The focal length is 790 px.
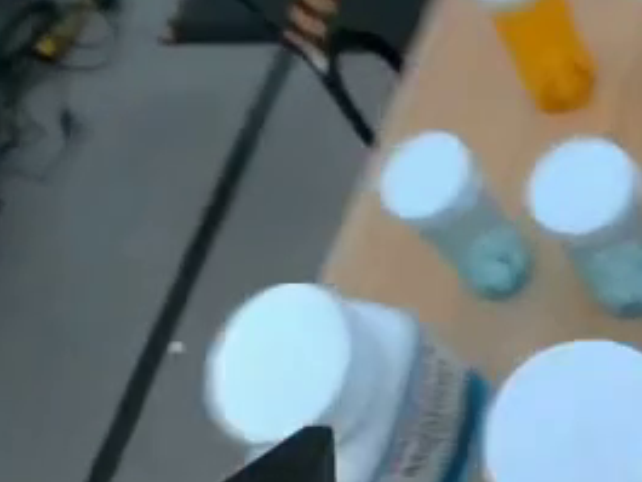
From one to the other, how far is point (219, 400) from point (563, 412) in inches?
3.21

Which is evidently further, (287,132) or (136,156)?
(136,156)

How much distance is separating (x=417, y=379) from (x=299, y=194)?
1.52 metres

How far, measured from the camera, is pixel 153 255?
1.89 meters

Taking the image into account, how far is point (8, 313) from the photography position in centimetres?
209.7

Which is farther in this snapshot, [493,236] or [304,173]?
[304,173]

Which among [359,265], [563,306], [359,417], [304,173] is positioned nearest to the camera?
[359,417]

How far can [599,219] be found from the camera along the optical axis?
0.578 ft

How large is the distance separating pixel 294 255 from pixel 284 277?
50 mm

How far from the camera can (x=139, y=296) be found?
1851 millimetres

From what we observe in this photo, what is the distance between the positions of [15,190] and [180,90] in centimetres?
58.5

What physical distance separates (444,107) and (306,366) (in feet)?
0.49

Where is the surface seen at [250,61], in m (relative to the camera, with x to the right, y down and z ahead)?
(-0.161, -0.430, 1.998)

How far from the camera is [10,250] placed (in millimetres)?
2209

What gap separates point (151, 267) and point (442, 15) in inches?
63.77

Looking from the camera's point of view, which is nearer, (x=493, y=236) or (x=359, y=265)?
(x=493, y=236)

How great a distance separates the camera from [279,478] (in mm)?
83

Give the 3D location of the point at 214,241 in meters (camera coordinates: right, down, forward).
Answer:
(-0.228, 0.004, 1.792)

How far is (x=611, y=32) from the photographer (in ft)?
0.88

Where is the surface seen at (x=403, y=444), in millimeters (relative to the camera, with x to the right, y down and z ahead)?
(21, 51, 191)

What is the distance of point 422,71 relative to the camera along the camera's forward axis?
1.013ft

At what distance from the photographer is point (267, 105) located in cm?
189.5

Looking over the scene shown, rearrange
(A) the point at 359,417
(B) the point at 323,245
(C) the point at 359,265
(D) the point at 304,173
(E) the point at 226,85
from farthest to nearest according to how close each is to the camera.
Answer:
(E) the point at 226,85 > (D) the point at 304,173 > (B) the point at 323,245 > (C) the point at 359,265 > (A) the point at 359,417
